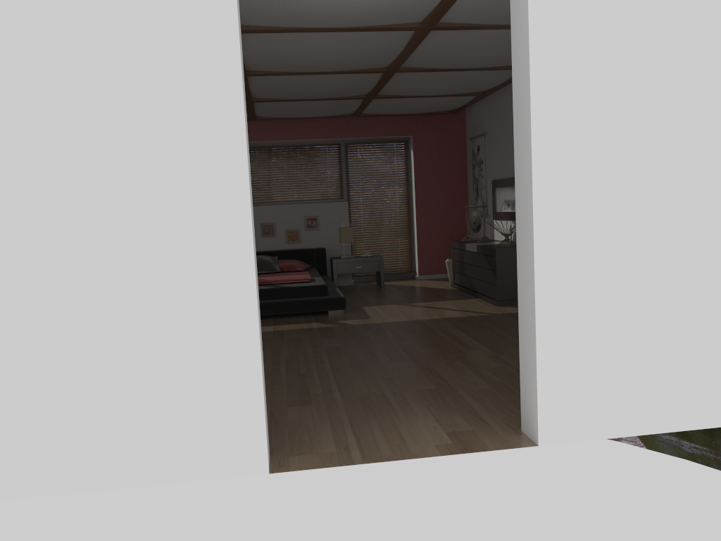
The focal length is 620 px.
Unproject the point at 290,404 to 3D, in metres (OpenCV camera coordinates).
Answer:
(-0.40, 0.77, 3.59)

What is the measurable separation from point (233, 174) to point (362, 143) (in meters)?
6.79

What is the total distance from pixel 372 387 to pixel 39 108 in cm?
237

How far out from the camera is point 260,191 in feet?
29.5

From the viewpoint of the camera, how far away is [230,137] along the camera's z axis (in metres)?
2.51

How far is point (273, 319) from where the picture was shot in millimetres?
6469

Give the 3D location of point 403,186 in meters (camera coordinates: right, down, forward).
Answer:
(0.64, -1.26, 9.32)

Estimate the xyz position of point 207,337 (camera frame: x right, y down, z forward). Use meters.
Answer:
(-0.63, 0.28, 2.57)

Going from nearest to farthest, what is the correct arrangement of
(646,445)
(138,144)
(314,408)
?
(138,144), (314,408), (646,445)

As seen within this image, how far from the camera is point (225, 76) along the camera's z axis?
2.48m

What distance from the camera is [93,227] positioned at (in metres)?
2.47

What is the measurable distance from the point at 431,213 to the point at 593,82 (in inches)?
255

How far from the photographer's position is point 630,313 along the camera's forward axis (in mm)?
2804

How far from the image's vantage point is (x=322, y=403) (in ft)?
11.7

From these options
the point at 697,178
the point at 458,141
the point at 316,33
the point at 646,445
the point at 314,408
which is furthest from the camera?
the point at 646,445

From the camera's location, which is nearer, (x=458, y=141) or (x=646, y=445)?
(x=458, y=141)

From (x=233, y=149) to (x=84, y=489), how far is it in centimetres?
152

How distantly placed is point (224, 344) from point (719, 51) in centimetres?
249

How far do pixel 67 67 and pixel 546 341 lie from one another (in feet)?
7.44

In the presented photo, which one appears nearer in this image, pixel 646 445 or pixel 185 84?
pixel 185 84

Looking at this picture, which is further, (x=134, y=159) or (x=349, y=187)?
(x=349, y=187)

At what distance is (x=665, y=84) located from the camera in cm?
273

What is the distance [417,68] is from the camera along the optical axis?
19.2 ft
